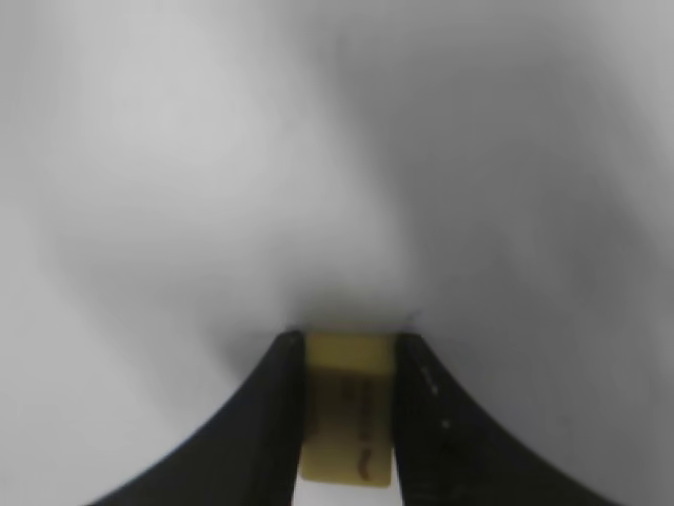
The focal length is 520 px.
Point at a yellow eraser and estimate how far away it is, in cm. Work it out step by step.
Position in the image: (348, 405)
Edge pixels: (345, 484), (352, 334)
Size in the image = sqrt((352 - 345)^2 + (484 - 334)^2) = 150 px
True size: about 3.3 cm
Depth = focal length * true size / size in the image = 520 * 3.3 / 150 = 11.4 cm
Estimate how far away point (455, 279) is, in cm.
11.9
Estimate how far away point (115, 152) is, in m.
0.11
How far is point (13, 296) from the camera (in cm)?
12.8
